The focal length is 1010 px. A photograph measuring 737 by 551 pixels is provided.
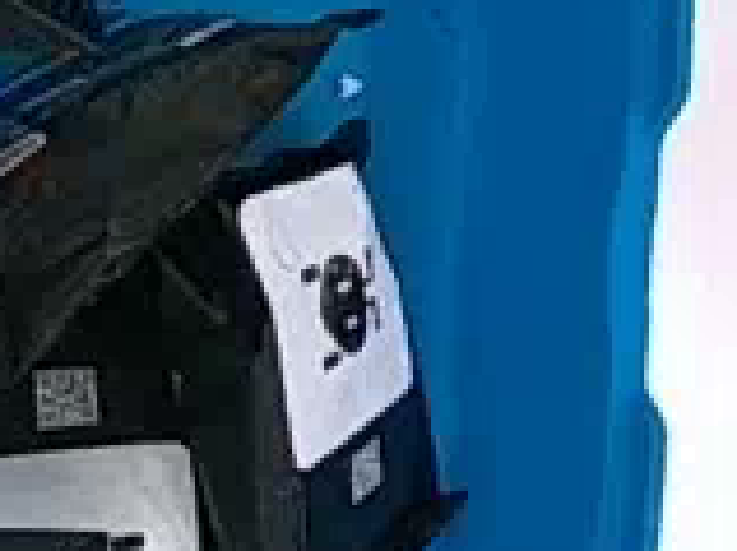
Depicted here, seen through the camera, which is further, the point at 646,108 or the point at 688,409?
the point at 688,409

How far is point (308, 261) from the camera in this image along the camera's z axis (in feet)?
0.792

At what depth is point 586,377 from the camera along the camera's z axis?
272 millimetres

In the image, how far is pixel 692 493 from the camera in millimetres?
362

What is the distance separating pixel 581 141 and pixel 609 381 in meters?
0.069

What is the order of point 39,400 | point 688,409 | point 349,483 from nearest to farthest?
point 39,400
point 349,483
point 688,409

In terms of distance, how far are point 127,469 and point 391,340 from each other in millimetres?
76

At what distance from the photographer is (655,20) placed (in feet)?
0.900

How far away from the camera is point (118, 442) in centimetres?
23.3

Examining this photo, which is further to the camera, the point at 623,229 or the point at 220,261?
the point at 623,229

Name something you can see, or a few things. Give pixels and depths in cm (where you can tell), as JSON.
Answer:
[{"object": "white-labelled packet", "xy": [155, 507], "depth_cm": 23.5}, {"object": "tilted packet", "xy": [16, 206]}]

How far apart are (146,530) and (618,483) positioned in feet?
0.395

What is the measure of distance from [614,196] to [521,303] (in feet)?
0.141

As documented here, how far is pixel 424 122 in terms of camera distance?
316mm

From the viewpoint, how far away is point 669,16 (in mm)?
273

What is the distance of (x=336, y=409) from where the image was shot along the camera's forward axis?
0.254 m

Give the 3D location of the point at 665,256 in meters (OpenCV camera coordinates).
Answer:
(0.109, -0.007, 0.362)

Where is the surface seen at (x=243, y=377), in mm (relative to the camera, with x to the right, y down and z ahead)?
(-27, 23, 229)
